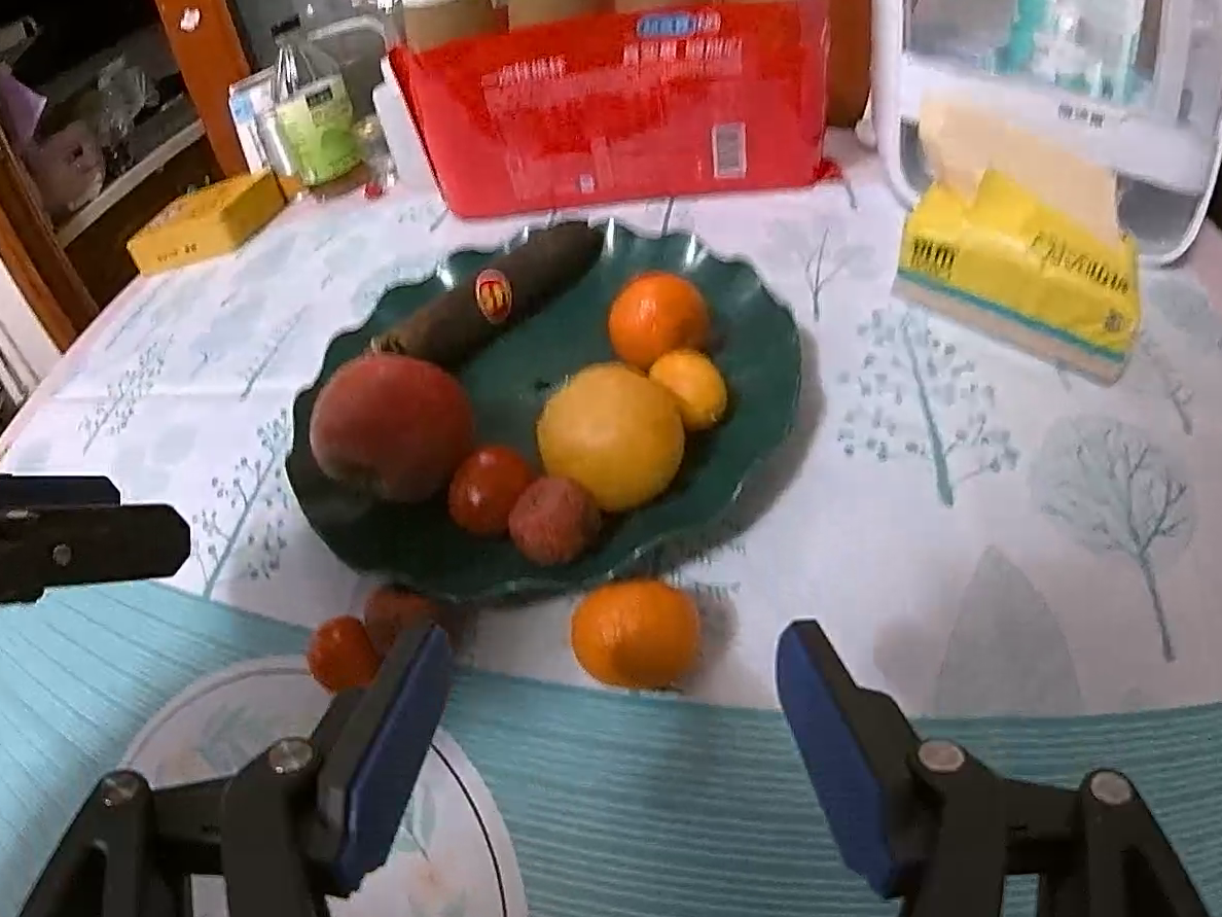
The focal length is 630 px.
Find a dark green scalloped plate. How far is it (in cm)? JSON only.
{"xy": [406, 544], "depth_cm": 23.7}
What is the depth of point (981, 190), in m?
0.253
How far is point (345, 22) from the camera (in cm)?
40.0
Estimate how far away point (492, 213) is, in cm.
42.9
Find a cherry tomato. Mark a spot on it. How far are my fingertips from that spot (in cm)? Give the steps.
Where the fingertips would meet: pixel (617, 638), depth ~ 12.9 cm
Cherry tomato: pixel (493, 474), depth ~ 23.0 cm
Forward = object depth - fingertip depth = 23.0 - 12.9 = 10.1 cm
Right of the fingertips ~ -4.5 cm
Down from the fingertips ~ -3.3 cm
Distance = sqrt(forward**2 + right**2 + down**2) = sqrt(10.1**2 + (-4.5)**2 + (-3.3)**2) = 11.5 cm
